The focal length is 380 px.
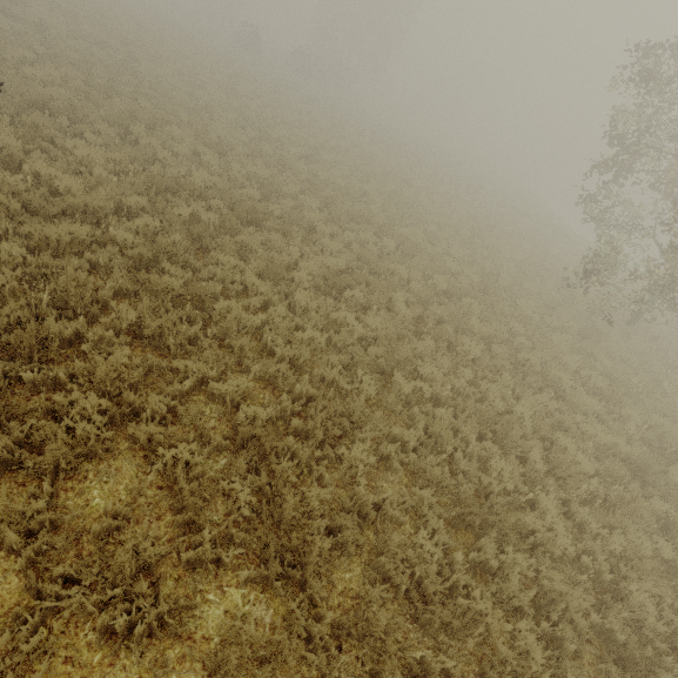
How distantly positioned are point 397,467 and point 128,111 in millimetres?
14229

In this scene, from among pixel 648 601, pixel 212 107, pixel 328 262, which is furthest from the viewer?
pixel 212 107

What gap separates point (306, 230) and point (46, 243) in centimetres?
647

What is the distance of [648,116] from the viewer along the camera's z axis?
14.2 m

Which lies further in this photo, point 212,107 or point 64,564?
point 212,107

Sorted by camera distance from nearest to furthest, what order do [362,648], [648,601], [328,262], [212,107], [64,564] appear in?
[64,564] → [362,648] → [648,601] → [328,262] → [212,107]

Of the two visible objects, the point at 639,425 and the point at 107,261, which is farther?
the point at 639,425

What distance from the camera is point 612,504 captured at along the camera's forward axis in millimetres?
7135

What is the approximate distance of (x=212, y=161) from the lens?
38.4 feet

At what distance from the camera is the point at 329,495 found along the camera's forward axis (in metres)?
4.66

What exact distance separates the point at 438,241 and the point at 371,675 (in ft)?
47.1

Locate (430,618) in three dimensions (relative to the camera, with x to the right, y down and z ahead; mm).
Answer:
(1029, 3136, 4097)

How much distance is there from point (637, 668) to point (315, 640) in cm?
419

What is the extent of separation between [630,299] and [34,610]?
17.0 m

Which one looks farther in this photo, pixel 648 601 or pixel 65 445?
pixel 648 601

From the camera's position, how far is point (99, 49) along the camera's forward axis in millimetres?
16572

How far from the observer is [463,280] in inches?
509

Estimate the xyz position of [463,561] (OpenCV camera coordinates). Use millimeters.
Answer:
(1746, 3112, 5139)

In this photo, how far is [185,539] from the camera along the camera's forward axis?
4.08m

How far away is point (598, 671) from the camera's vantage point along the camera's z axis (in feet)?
15.2

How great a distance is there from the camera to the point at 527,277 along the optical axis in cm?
1500

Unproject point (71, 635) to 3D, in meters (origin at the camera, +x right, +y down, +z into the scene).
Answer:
(-2.32, 2.56, 3.20)
